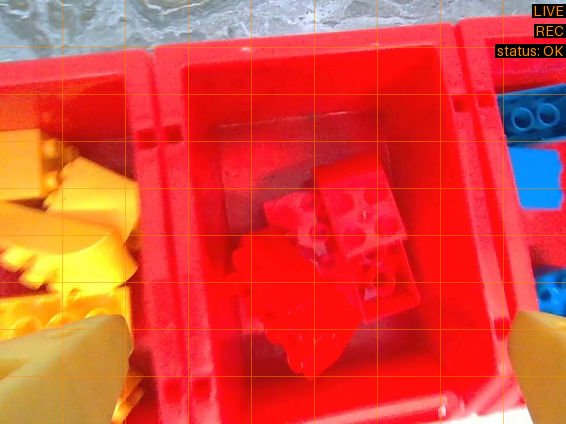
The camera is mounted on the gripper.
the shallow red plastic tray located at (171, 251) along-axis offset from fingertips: 41 mm.
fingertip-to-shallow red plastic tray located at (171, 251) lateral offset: Left 51 mm.
